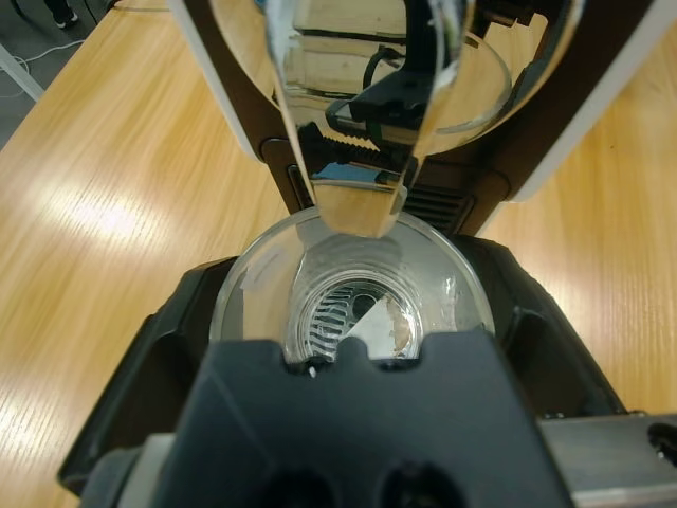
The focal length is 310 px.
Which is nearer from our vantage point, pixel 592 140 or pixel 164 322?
pixel 164 322

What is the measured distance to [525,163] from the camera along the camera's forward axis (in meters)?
0.09

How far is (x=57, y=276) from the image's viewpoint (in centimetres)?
23.1

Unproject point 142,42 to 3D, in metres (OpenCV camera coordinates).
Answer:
(-0.212, -0.241, 0.321)

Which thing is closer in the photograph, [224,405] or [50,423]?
[224,405]

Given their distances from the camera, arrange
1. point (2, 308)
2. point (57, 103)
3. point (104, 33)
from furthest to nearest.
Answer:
point (104, 33) > point (57, 103) > point (2, 308)

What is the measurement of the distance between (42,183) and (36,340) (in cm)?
14.0

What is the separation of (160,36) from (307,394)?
426 mm

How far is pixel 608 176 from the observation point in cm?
23.5

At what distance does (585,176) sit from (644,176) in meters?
0.05

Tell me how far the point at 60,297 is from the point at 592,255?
14.82 inches

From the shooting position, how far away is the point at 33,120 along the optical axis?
292 mm

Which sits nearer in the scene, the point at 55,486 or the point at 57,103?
the point at 55,486

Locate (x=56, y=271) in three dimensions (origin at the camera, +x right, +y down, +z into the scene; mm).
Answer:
(-217, -2, 232)

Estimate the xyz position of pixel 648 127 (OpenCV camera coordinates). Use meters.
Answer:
(0.248, -0.120, 0.249)

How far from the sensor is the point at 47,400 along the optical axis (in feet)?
0.65

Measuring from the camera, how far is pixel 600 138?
24.7cm

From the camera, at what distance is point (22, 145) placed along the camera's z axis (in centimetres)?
28.1

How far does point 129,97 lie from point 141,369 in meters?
0.33

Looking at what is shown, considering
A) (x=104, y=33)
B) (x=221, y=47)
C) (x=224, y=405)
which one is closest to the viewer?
(x=224, y=405)

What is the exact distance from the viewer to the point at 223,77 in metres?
0.09

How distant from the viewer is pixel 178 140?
270 mm
